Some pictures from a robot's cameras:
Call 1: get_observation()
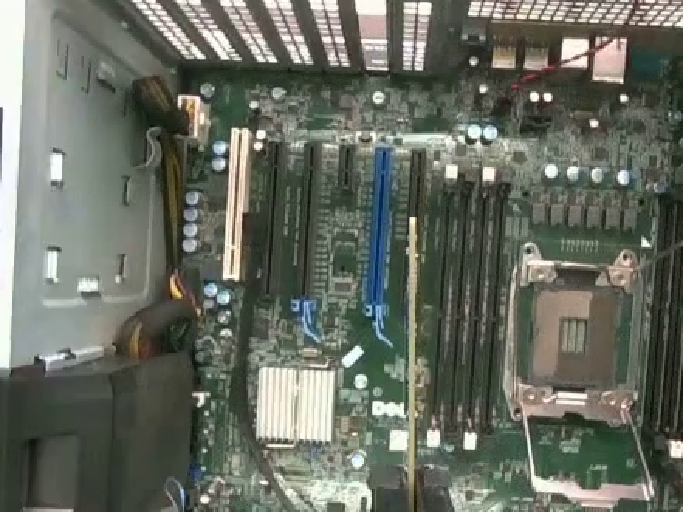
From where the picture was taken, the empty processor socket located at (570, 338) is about 34.3 centimeters away.
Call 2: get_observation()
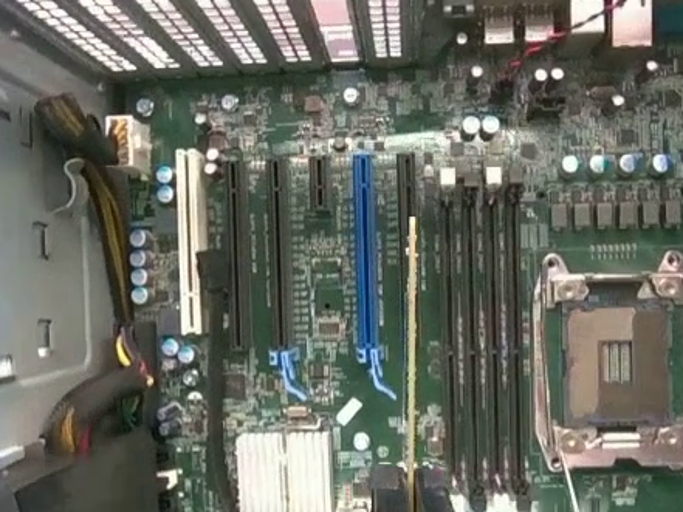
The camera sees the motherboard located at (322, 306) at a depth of 29.5 centimeters.
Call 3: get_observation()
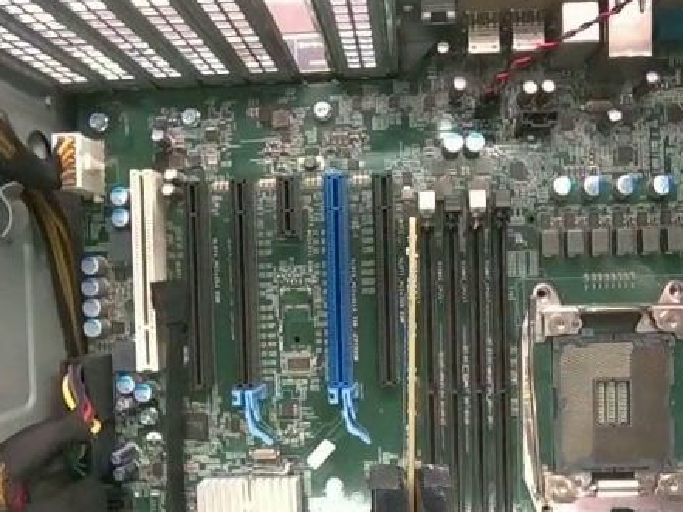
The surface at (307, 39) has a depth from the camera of 23.3 centimeters.
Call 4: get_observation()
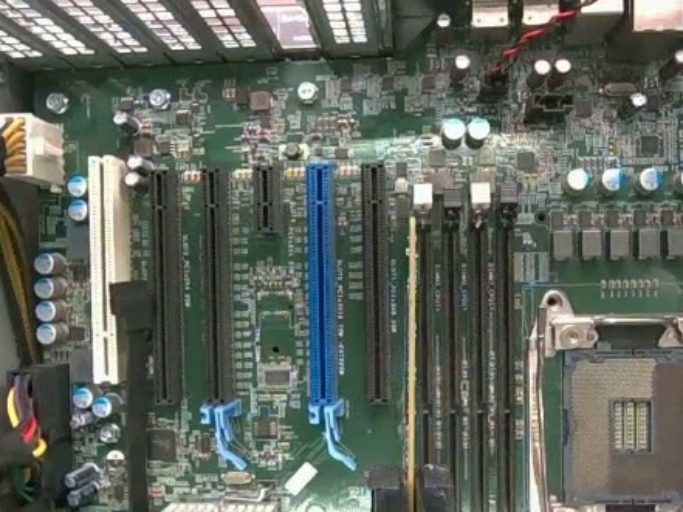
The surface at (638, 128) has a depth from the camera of 22.7 centimeters.
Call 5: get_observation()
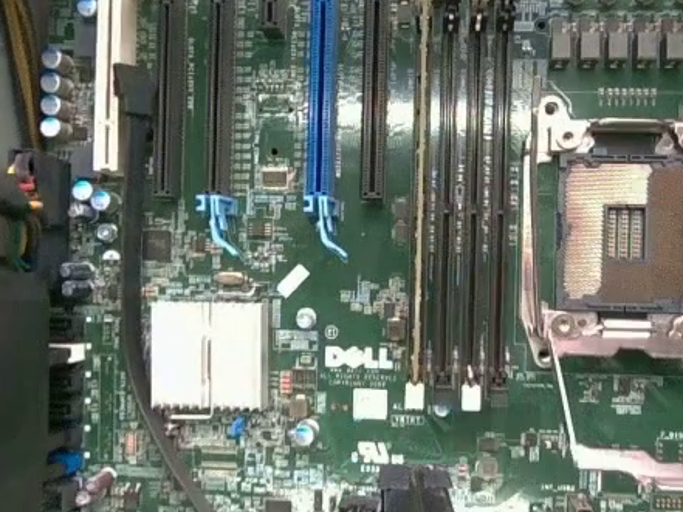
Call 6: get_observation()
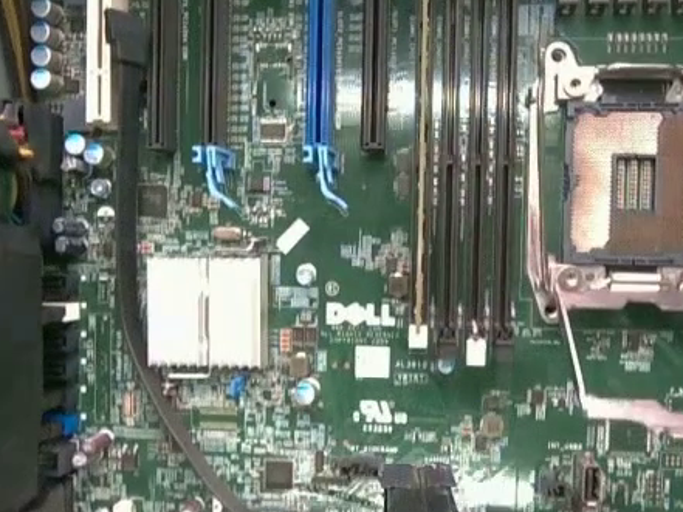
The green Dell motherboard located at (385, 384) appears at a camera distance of 23.1 centimeters.
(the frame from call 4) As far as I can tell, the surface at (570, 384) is 22.3 centimeters from the camera.
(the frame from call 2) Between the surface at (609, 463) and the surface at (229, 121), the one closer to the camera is the surface at (609, 463).
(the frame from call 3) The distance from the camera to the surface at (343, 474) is 26.5 centimeters.
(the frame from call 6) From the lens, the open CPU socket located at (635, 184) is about 21.9 centimeters away.
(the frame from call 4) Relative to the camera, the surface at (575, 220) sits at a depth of 22.8 centimeters.
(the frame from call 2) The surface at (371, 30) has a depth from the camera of 25.6 centimeters.
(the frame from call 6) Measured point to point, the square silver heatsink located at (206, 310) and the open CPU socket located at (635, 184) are 16.6 centimeters apart.
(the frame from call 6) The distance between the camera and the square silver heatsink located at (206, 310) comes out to 23.3 centimeters.
